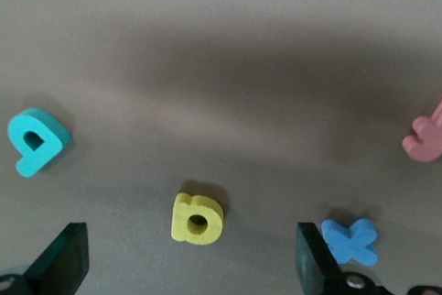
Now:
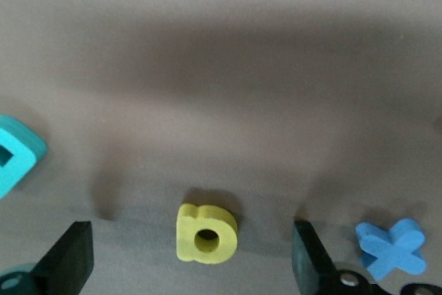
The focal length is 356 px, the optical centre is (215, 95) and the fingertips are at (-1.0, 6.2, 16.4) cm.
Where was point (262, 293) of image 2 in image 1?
[240, 274]
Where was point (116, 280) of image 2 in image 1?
[118, 255]
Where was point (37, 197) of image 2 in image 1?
[59, 178]
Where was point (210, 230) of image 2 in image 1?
[200, 216]
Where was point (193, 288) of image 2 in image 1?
[183, 265]
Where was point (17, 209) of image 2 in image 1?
[42, 187]
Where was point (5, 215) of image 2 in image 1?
[31, 191]
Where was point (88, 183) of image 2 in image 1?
[102, 169]
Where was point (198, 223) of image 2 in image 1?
[191, 210]
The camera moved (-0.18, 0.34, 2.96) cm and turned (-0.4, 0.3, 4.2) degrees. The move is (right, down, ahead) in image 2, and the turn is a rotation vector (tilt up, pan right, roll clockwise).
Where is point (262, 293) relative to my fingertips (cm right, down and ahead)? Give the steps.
Match in image 1: (240, 274)
Lens distortion: small
Without the rotation = (240, 274) rotated by (0.4, -0.3, -4.2) degrees = (251, 269)
Disparity in y = 269 - 293 = -24 px
Pixels from centre = 269 - 95 = 174 px
Depth = (focal length · move down - pixels from centre · move ahead) / disparity = (356 · 0.34 - 174 · 2.96) / (-24) = (121.04 - 515.04) / (-24) = -394 / (-24) = 16.4 cm
Right of the camera = (x - centre x) · depth / focal length = (262 - 215) · 16.4 / 356 = 2.2 cm
Down from the camera = (y - centre y) · depth / focal length = (293 - 95) · 16.4 / 356 = 9.1 cm
Offset = (right, down, depth) - fingertips = (2.2, 9.1, 16.4) - (-1.0, 6.2, 16.4) = (3.2, 2.9, 0.0) cm
Between the fingers? no
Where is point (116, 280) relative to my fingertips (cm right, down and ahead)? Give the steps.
Match in image 1: (118, 255)
Lens distortion: small
Without the rotation = (118, 255) rotated by (0.4, -0.3, -4.2) degrees = (128, 259)
Disparity in y = 259 - 280 = -21 px
Pixels from centre = 259 - 95 = 164 px
Depth = (focal length · move down - pixels from centre · move ahead) / disparity = (356 · 0.34 - 164 · 2.96) / (-21) = (121.04 - 485.44) / (-21) = -364.4 / (-21) = 17.4 cm
Right of the camera = (x - centre x) · depth / focal length = (116 - 215) · 17.4 / 356 = -4.8 cm
Down from the camera = (y - centre y) · depth / focal length = (280 - 95) · 17.4 / 356 = 9.0 cm
Offset = (right, down, depth) - fingertips = (-4.8, 9.0, 17.4) - (-1.0, 6.2, 16.4) = (-3.8, 2.8, 1.0) cm
Between the fingers? no
